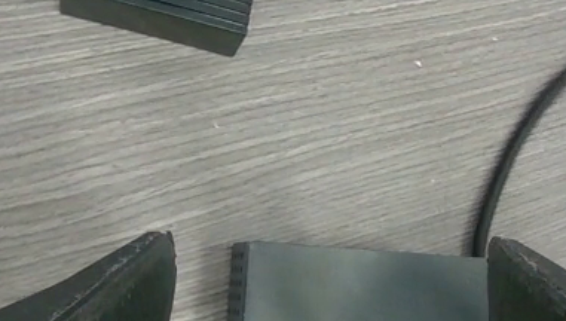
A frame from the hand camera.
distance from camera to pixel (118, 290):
0.12 m
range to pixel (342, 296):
0.23 m
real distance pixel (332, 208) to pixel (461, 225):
0.06 m
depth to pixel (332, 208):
0.26 m
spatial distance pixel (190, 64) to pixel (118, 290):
0.15 m
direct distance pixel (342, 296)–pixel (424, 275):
0.03 m
